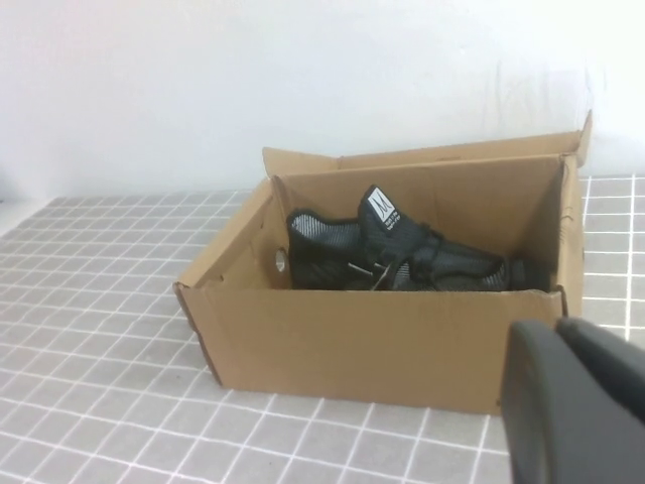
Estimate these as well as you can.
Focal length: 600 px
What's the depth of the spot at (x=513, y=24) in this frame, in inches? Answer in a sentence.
It's about 27.2 inches away.
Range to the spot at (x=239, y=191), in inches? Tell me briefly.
About 39.5 inches.
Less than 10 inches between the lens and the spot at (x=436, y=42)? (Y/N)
N
